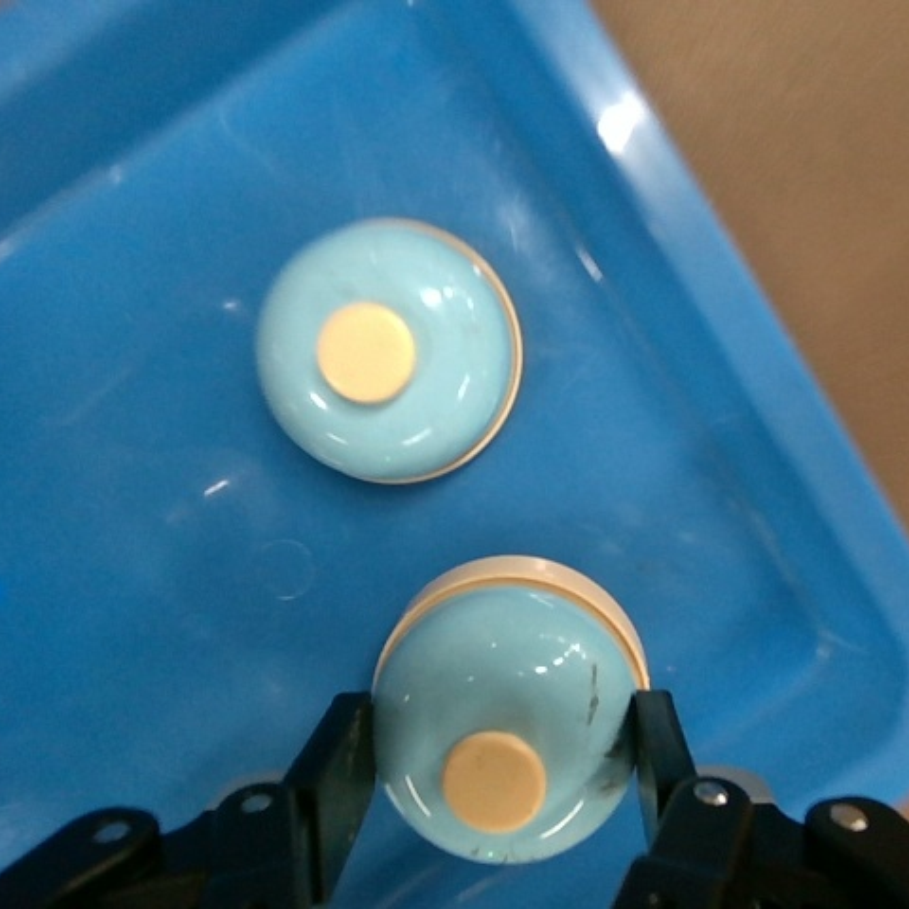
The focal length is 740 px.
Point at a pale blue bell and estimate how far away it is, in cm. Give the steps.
Position in the image: (508, 741)
Edge pixels: (479, 861), (533, 559)
Size in pixels = √((533 - 479)² + (861 - 559)²) = 307 px
Actual size ≈ 6.2 cm
Distance = focal length · actual size / size in pixels = 740 · 6.2 / 307 = 14.9 cm
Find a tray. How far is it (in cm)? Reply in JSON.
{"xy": [775, 493], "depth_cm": 18.7}
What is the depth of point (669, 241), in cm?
16.5
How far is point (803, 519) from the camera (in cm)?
18.3
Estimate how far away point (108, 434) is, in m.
0.191
